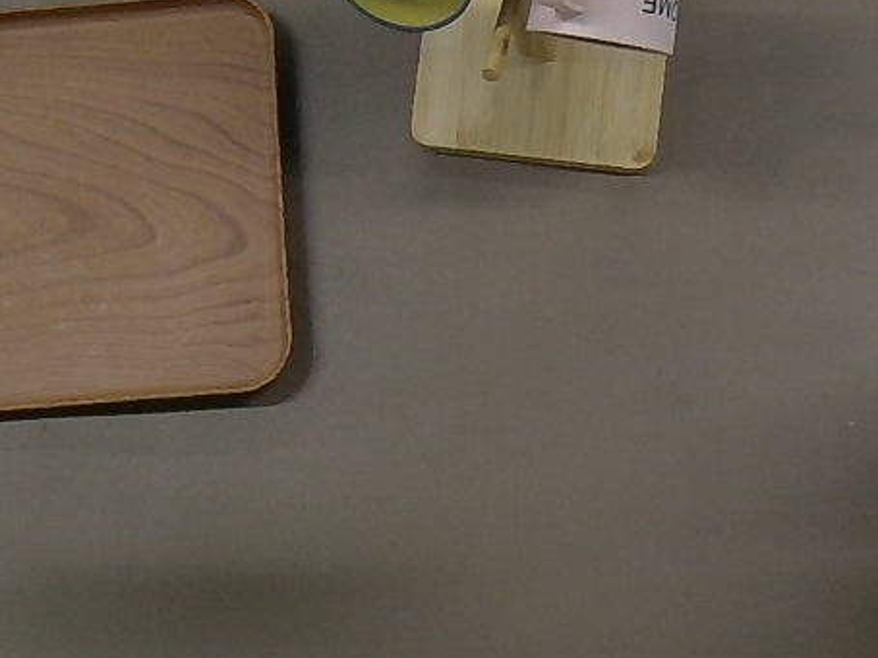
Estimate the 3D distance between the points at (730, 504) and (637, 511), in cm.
6.0
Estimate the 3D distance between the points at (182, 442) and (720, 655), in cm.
37.1
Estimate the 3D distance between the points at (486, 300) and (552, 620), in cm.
21.1
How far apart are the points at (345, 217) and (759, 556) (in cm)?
34.9
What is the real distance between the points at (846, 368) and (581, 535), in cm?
20.2
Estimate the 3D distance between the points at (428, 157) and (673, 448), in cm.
25.1
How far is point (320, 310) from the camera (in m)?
0.859
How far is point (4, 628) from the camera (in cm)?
83.9
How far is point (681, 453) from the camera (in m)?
0.851
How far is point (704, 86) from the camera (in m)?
0.876
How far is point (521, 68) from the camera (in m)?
0.864
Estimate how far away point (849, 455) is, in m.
0.851
